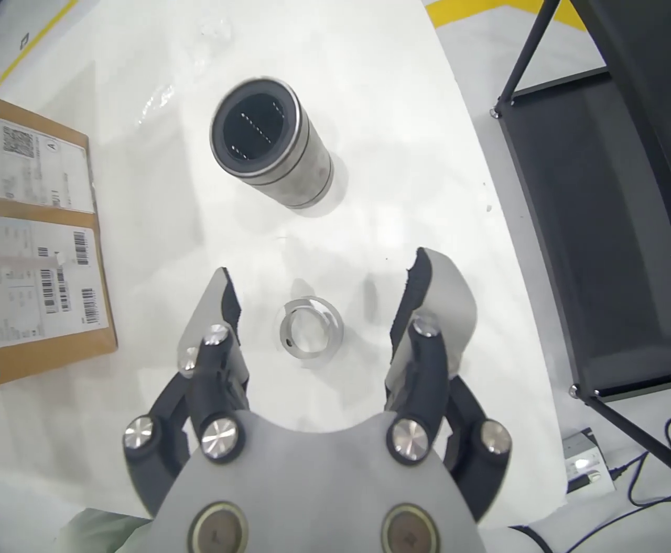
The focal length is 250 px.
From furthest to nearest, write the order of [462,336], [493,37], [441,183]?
1. [493,37]
2. [441,183]
3. [462,336]

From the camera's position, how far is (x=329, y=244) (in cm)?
18.4

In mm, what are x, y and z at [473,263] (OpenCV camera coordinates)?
(94, -1, 158)

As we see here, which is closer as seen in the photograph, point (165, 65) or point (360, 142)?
point (360, 142)

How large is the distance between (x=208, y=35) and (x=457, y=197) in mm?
263

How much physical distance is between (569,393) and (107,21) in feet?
3.83

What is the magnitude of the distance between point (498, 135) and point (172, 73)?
81.2cm

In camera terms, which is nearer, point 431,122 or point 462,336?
point 462,336

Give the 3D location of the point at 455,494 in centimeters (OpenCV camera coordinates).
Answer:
(2.7, 4.8, 4.8)

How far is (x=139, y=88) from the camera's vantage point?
0.24m

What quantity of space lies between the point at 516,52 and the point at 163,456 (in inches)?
43.36

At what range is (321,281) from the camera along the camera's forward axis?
0.18 meters

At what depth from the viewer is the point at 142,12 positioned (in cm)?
24.7

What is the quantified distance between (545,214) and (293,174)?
0.74 meters

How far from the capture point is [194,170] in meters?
0.22

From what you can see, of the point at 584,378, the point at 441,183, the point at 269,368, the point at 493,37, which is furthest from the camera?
the point at 493,37

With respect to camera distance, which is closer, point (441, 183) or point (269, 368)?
point (441, 183)

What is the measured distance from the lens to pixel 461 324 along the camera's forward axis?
8.2 cm

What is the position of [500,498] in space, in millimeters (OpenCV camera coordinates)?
(117, 157, 150)

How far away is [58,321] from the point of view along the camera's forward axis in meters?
0.19

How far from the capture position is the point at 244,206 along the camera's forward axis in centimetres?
20.3

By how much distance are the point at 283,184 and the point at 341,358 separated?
0.12 metres

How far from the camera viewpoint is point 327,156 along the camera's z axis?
0.16 metres
